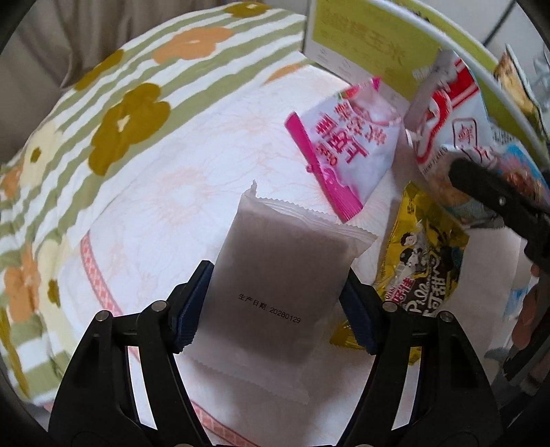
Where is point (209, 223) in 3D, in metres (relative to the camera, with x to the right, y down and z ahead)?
(-0.051, 0.009, 0.158)

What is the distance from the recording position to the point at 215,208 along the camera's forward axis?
0.16 meters

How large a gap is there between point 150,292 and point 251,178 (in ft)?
0.41

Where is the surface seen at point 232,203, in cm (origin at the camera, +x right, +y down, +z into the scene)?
(-3.4, -0.7, 16.4)

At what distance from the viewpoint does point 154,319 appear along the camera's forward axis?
6.2cm

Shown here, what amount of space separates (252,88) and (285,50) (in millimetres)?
220

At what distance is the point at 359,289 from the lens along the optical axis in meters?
0.09

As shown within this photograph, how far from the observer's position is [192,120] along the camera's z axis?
1.396 feet

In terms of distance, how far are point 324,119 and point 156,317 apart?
0.626 ft

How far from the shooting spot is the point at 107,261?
0.14 meters

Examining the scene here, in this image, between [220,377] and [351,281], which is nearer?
[351,281]

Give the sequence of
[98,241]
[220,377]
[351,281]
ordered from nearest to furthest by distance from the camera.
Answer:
[351,281], [220,377], [98,241]

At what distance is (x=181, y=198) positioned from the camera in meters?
0.16

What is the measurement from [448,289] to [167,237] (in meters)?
0.22

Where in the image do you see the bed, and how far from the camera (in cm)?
(144,213), 15.8 cm

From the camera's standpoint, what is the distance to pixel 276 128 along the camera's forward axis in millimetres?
191

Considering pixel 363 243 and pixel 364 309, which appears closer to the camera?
pixel 364 309

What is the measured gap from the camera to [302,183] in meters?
0.17

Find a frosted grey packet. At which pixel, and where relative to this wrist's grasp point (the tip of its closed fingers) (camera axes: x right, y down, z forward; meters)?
(282, 275), offset (0.004, -0.005, -0.035)
